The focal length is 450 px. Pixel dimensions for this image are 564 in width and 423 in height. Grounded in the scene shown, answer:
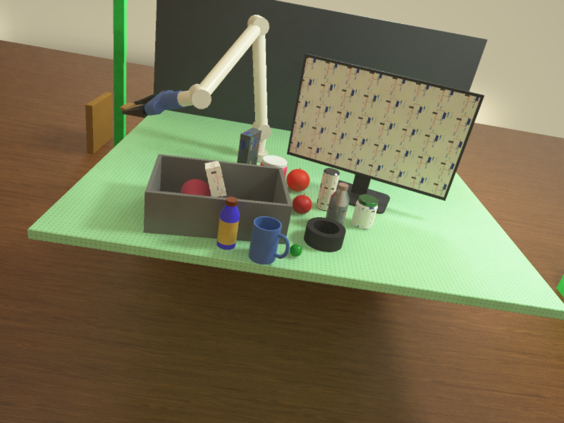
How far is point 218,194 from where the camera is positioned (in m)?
1.214

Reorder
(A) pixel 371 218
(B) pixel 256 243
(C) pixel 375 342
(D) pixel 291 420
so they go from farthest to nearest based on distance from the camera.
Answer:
(C) pixel 375 342, (D) pixel 291 420, (A) pixel 371 218, (B) pixel 256 243

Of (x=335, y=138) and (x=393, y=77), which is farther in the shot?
(x=335, y=138)

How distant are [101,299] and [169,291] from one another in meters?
0.272

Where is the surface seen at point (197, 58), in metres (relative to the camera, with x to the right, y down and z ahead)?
(-0.379, -0.686, 2.037)

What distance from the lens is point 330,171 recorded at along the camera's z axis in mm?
1432

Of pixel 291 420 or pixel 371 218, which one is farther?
pixel 291 420

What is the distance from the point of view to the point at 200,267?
214.4 centimetres

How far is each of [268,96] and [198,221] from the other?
42.62 inches

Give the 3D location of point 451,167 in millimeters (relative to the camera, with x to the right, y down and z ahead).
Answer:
(546, -142, 1461)

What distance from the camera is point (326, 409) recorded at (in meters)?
1.552

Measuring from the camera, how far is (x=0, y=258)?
196.3cm

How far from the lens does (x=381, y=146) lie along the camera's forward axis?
151.8cm

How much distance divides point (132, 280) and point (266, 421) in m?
0.871

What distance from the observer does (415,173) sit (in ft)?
4.955

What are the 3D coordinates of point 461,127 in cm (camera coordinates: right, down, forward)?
(55.6, -25.9, 140.5)

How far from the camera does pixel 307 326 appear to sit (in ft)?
6.242

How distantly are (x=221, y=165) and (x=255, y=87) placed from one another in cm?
40.1

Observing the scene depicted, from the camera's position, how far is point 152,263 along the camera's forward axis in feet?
6.925

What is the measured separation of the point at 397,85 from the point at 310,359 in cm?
104.6

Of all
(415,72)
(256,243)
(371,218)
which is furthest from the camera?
(415,72)

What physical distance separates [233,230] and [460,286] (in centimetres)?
62.5
